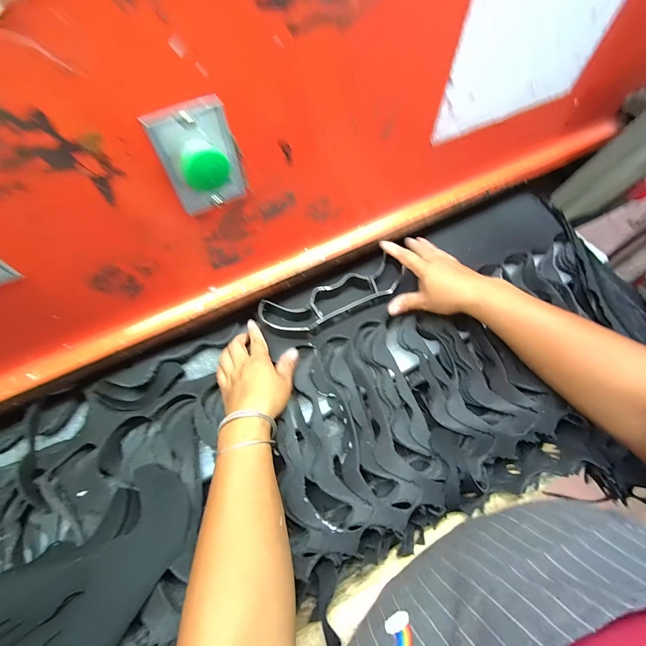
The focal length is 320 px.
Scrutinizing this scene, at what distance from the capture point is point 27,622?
0.313m

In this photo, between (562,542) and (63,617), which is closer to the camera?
(562,542)

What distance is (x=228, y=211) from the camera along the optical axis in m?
0.332

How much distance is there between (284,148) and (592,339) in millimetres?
365

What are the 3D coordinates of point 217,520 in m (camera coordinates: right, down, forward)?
(-0.095, 0.178, 0.289)

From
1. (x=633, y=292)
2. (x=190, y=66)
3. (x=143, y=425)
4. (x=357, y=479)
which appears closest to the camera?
(x=190, y=66)

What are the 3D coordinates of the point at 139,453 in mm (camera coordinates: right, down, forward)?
(-232, 165, 404)

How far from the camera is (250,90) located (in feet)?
0.835

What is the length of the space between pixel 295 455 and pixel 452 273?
308mm

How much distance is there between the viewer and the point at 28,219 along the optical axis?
0.252 meters

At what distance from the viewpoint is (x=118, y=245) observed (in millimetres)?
309

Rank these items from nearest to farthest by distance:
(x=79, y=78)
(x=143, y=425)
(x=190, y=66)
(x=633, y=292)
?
1. (x=79, y=78)
2. (x=190, y=66)
3. (x=143, y=425)
4. (x=633, y=292)

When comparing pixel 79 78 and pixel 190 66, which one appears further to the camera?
pixel 190 66

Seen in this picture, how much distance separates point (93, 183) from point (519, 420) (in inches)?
19.03

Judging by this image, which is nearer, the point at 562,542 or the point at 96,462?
the point at 562,542

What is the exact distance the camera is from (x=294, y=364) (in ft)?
1.443

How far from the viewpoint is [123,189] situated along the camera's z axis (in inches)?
10.49

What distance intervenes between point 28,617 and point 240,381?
300 millimetres

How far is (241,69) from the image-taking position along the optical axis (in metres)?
0.241

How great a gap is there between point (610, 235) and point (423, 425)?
1759mm

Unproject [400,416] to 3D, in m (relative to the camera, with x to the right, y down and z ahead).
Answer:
(0.099, 0.119, 0.408)

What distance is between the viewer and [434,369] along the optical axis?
1.428 feet

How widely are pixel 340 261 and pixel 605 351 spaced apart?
32.0 cm
